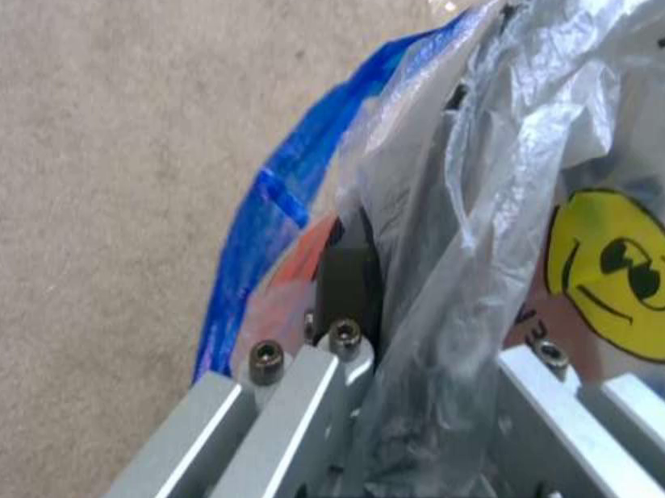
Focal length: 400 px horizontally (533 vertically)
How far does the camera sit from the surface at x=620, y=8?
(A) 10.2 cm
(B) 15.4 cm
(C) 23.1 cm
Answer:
(A)
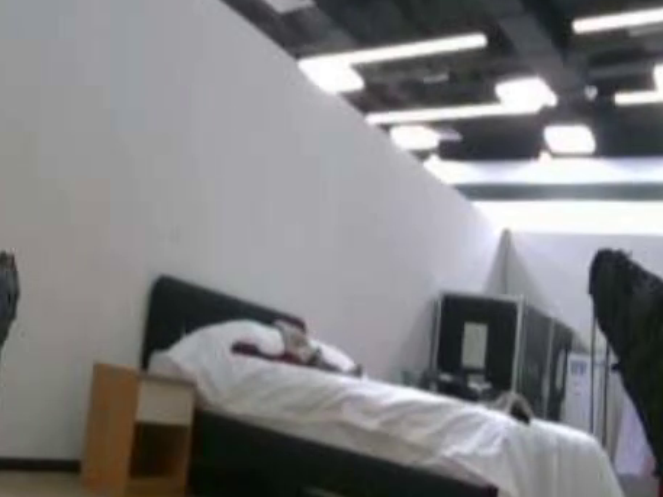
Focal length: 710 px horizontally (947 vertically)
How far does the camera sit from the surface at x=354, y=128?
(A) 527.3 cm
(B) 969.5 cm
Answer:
(A)
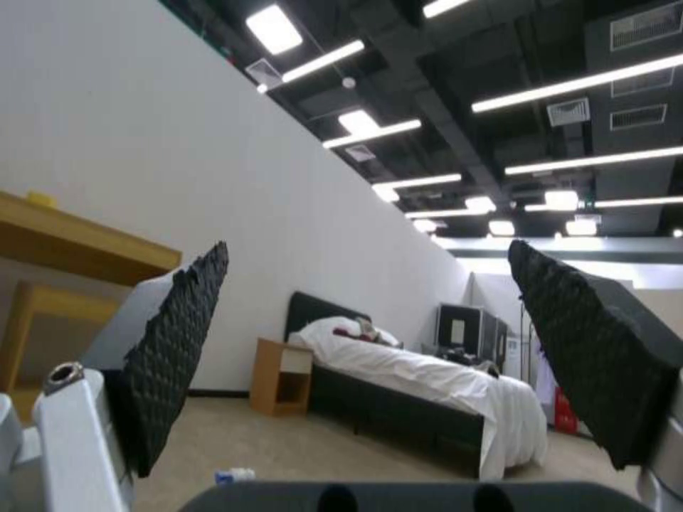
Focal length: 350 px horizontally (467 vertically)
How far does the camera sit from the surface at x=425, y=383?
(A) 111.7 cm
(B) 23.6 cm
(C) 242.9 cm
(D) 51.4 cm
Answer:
(C)
